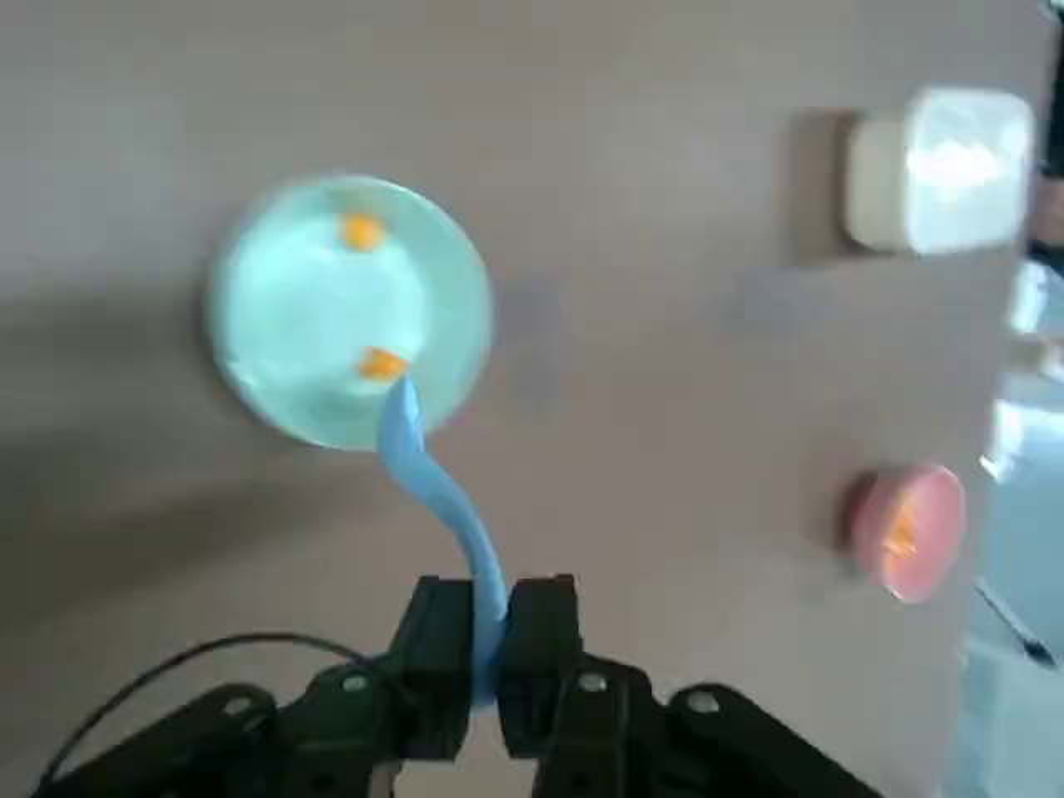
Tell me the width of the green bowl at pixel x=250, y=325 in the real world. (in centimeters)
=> about 12.9 centimeters
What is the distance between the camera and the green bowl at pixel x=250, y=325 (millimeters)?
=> about 283 millimeters
